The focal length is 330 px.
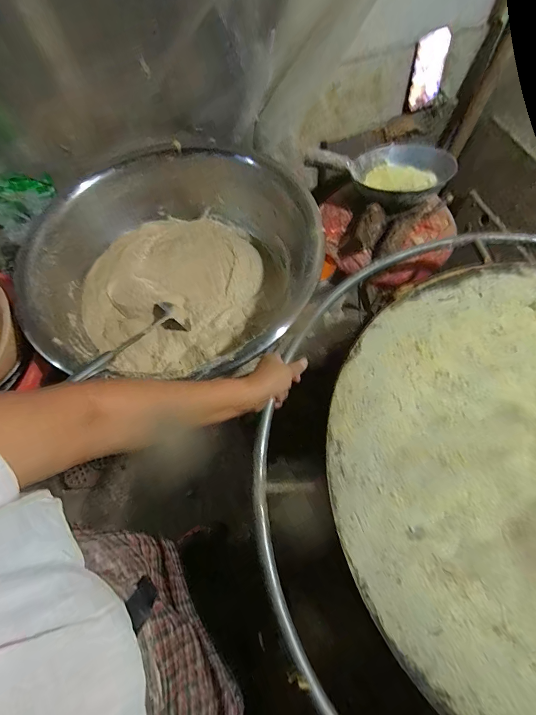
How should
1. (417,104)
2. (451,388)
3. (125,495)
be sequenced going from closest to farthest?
(451,388), (417,104), (125,495)

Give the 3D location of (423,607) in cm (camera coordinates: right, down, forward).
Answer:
(17.3, 27.7, 37.1)

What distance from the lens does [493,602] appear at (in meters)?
0.369

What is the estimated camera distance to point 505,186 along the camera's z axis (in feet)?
3.066

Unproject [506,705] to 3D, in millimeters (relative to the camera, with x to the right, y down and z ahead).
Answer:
(240, 350, 336)

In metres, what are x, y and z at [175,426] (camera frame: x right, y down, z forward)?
(-0.110, 0.082, 0.398)

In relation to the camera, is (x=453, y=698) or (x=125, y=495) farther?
(x=125, y=495)

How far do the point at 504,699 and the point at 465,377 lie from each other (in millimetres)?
347

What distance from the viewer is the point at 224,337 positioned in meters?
0.730

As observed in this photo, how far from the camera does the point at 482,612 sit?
1.200 feet

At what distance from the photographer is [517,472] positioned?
1.365ft

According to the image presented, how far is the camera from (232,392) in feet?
1.440

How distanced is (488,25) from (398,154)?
0.366 m

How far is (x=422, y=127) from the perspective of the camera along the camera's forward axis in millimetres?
986

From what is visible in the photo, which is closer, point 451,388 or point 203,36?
point 451,388

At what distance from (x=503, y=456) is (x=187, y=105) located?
0.943 metres

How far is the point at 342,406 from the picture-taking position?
0.470 meters

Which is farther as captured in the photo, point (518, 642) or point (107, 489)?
point (107, 489)

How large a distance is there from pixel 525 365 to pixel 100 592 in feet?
1.847

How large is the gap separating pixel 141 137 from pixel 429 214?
0.722 metres

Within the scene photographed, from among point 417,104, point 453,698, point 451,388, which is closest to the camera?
point 453,698

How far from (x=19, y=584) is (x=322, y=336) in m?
0.643

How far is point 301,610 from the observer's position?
36.32 inches
